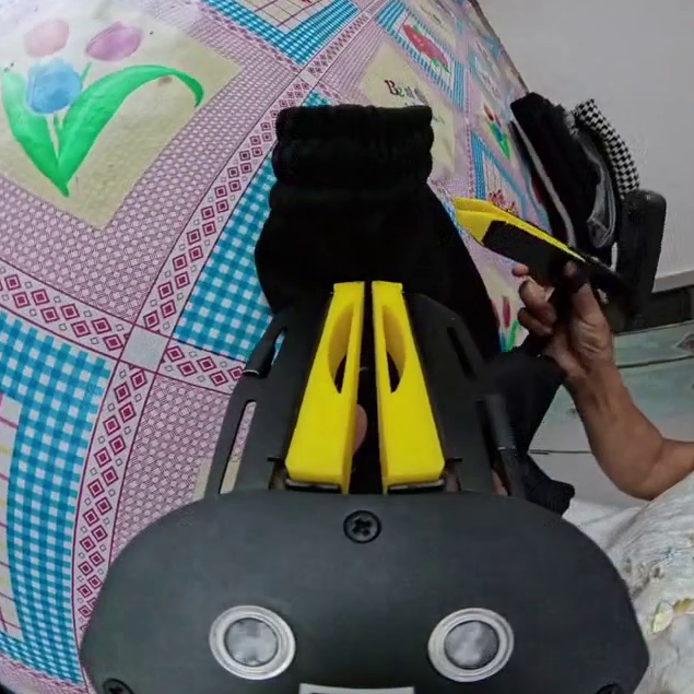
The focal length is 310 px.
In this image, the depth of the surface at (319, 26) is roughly 0.228m.
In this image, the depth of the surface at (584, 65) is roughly 0.610m.
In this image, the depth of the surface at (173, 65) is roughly 0.138m.
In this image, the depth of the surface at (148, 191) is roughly 0.141m.
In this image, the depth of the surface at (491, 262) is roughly 0.396m.
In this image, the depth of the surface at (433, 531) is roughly 0.051m.
